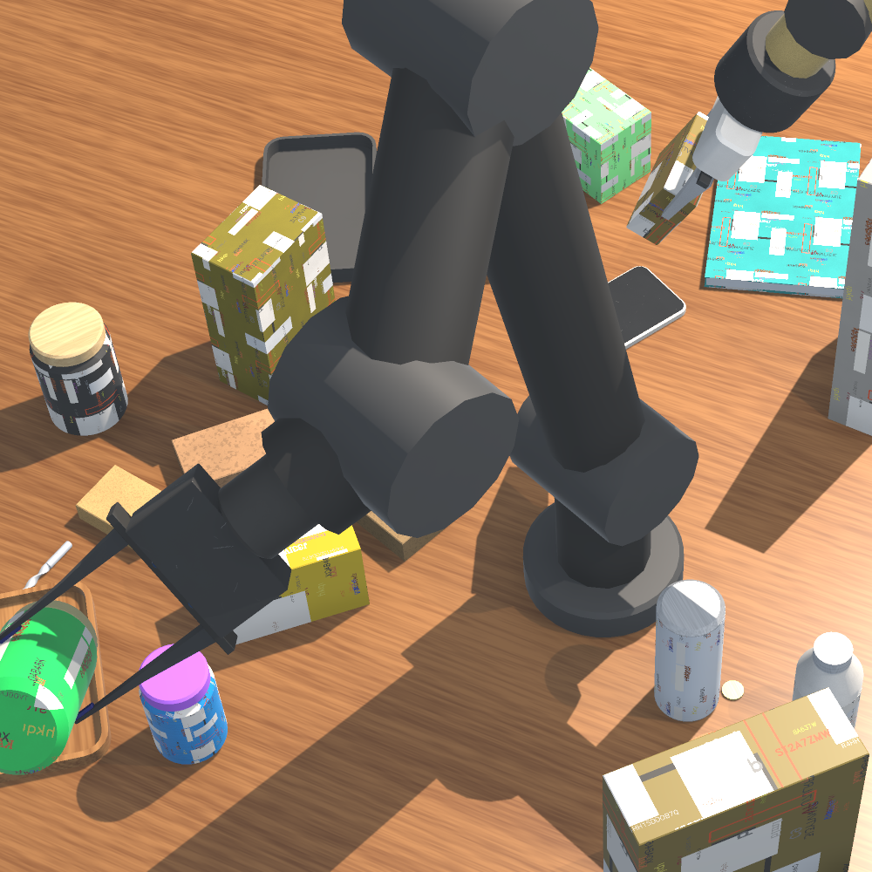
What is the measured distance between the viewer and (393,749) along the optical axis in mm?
1720

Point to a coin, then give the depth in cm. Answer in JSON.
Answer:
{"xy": [732, 690], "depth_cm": 173.1}

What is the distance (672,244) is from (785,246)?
0.109 m

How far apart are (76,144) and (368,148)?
30.8 cm

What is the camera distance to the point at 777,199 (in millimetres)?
2061

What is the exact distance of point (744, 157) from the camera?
1545mm

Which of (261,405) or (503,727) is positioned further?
(261,405)

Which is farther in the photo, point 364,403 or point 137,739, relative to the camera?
point 137,739

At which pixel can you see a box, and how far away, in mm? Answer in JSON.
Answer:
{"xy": [668, 184], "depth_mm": 1630}

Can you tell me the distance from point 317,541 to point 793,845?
47.9 centimetres

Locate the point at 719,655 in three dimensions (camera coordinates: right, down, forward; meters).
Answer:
(0.223, 0.173, 1.660)

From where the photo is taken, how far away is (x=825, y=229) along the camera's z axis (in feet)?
6.665

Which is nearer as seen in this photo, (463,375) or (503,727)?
(463,375)

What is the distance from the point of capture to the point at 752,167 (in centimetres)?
209.1

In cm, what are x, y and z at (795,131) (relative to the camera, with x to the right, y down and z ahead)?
(36.5, -30.9, 213.9)

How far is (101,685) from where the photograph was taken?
176.2 centimetres

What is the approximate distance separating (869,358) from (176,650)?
756mm

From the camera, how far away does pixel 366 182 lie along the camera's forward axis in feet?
6.986

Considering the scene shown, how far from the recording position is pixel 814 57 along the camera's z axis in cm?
148.6
